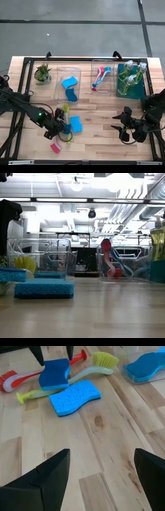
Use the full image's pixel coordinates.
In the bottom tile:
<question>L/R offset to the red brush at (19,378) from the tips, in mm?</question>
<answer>left by 195</answer>
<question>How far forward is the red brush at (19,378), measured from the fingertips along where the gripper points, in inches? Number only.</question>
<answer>12.1</answer>
